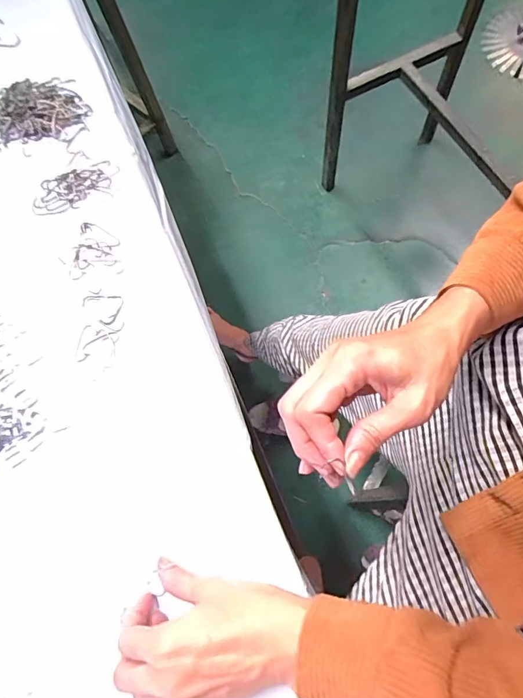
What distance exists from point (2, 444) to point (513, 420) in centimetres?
39.9

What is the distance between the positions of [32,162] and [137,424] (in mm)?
293

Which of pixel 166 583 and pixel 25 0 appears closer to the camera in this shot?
pixel 166 583

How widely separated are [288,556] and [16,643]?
0.201m

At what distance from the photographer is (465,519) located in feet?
1.199

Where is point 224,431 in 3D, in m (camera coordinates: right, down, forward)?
(-0.029, 0.068, 0.377)

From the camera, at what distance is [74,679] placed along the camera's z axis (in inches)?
12.76

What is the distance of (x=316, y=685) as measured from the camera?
245mm

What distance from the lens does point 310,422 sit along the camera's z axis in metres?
0.250

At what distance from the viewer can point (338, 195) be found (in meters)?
1.404

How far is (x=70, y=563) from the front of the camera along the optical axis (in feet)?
1.152

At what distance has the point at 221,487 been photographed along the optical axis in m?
0.365

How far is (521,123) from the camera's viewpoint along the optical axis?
4.754 feet

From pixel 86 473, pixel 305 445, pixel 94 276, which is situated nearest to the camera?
pixel 305 445

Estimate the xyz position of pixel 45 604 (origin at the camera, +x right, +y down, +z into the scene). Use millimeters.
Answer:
(-156, 187, 342)

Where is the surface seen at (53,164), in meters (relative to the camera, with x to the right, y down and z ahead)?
(-0.202, -0.181, 0.471)

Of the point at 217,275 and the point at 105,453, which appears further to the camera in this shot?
the point at 217,275

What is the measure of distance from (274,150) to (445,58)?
0.542m

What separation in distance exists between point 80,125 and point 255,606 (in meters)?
0.476

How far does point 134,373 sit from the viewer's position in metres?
0.397

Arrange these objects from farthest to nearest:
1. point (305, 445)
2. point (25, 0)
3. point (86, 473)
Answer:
1. point (25, 0)
2. point (86, 473)
3. point (305, 445)

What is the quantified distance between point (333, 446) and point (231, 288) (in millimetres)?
1097

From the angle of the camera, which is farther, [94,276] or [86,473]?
[94,276]
